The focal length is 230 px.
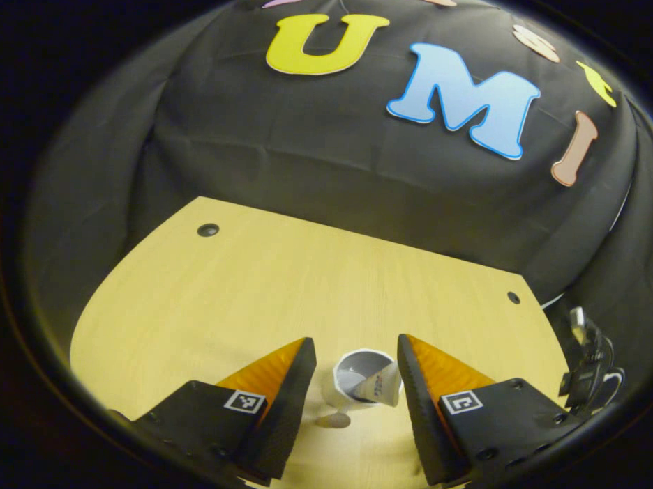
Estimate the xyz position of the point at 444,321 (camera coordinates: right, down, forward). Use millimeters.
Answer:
(243, 186, 395)

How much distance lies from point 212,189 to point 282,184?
26.3 centimetres

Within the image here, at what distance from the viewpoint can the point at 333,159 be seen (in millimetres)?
530

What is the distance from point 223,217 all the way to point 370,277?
433mm

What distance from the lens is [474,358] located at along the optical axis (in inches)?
12.18

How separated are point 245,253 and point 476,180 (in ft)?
1.99

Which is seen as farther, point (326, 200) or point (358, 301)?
point (326, 200)

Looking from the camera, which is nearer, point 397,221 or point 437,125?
point 437,125

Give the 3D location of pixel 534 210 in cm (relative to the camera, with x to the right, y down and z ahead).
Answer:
(62.7, -12.4, 45.2)

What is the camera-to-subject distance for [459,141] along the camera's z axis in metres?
0.42

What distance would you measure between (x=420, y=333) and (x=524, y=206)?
0.53 m

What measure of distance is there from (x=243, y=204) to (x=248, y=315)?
45.0 cm

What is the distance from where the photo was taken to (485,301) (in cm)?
46.5

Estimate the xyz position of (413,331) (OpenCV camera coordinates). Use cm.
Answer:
(15.8, 18.9, 36.7)

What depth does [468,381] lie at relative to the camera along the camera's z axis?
0.07 m

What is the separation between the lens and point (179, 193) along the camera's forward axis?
0.69 m

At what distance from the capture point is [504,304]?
0.46 meters

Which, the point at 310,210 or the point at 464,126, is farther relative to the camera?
the point at 310,210

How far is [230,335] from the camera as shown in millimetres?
302

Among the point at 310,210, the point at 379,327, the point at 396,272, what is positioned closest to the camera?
the point at 379,327

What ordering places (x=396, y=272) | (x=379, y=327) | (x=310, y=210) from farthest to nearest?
(x=310, y=210) → (x=396, y=272) → (x=379, y=327)

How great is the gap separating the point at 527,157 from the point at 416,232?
42.6cm

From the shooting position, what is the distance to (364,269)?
1.675ft
